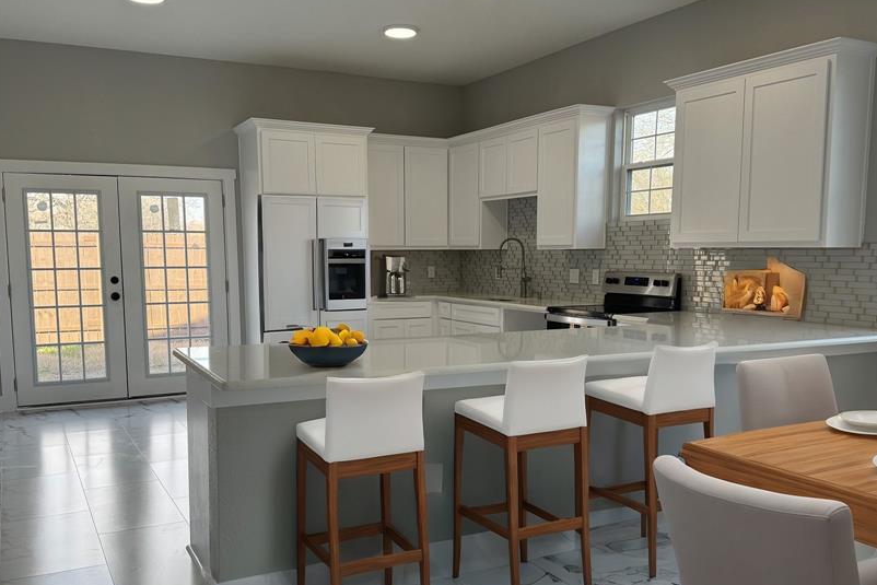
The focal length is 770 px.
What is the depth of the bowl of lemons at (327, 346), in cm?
283.4
